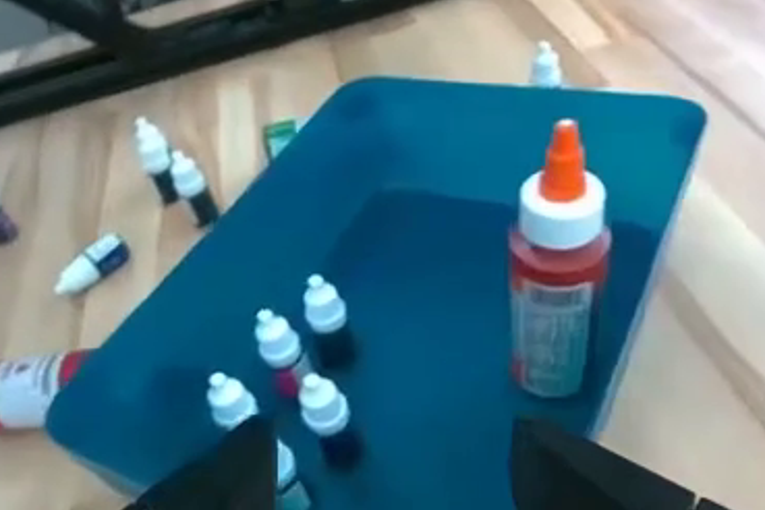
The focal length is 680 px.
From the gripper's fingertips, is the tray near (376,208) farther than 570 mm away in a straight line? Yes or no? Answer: no
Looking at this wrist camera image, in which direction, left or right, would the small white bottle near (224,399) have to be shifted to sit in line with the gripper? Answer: right
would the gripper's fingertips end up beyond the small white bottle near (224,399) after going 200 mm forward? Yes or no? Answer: yes
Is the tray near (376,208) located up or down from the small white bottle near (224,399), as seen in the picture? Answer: up
